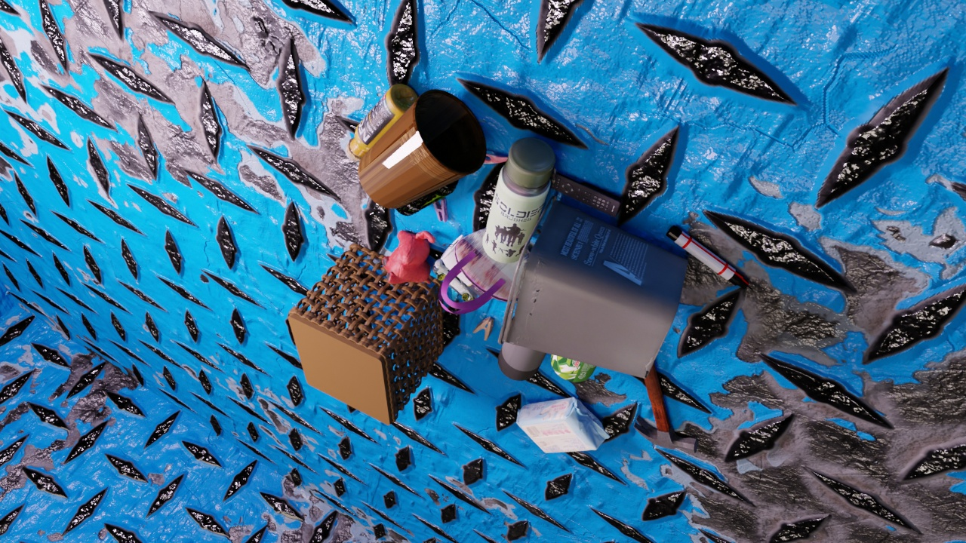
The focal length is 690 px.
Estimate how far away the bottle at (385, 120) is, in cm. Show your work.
Edges: (410, 87), (348, 153)
Physical span ≈ 14.7 cm
Span in pixels = sqrt((410 - 348)^2 + (153 - 87)^2) = 91 px
Depth = focal length * physical span / span in pixels = 690 * 14.7 / 91 = 111.5 cm
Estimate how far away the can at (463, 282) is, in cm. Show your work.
Edges: (460, 235), (469, 300)
Physical span ≈ 11.6 cm
Span in pixels = sqrt((469 - 460)^2 + (300 - 235)^2) = 66 px
Depth = focal length * physical span / span in pixels = 690 * 11.6 / 66 = 121.3 cm
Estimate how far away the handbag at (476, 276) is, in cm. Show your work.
Edges: (473, 232), (473, 311)
Physical span ≈ 13.0 cm
Span in pixels = 311 - 232 = 79 px
Depth = focal length * physical span / span in pixels = 690 * 13.0 / 79 = 113.5 cm
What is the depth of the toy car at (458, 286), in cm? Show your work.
Edges: (433, 263), (473, 298)
Physical span ≈ 9.9 cm
Span in pixels = sqrt((473 - 433)^2 + (298 - 263)^2) = 53 px
Depth = focal length * physical span / span in pixels = 690 * 9.9 / 53 = 128.9 cm
